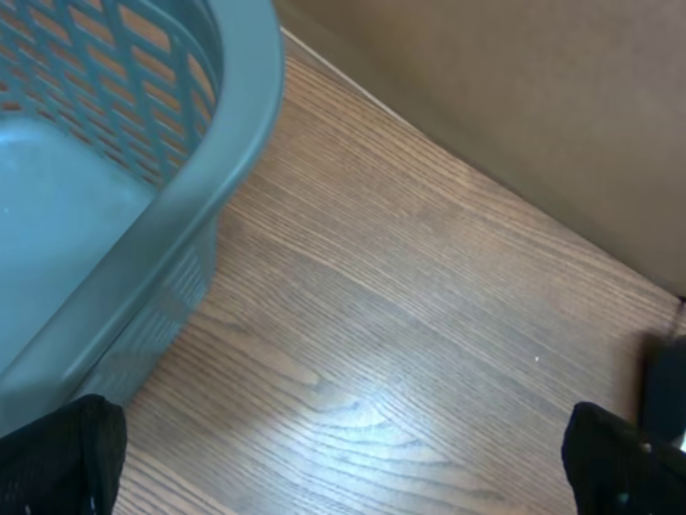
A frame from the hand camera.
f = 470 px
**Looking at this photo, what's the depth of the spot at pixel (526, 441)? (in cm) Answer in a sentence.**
The camera is 40.9 cm from the spot at pixel (526, 441).

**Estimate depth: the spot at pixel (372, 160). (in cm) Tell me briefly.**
Depth: 45.8 cm.

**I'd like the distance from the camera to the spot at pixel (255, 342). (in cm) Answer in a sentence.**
That's 39.6 cm.

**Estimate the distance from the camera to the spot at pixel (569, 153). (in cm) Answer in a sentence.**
It's roughly 40.8 cm from the lens.

